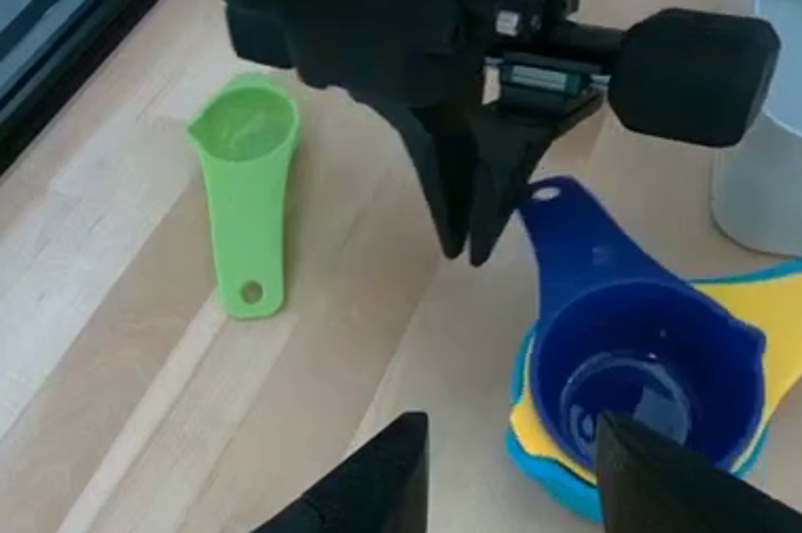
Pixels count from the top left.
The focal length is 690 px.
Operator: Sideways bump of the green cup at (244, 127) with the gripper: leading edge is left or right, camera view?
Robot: Left
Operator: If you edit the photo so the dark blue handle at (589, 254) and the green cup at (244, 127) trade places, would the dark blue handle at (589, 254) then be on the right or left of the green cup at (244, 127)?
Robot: Left
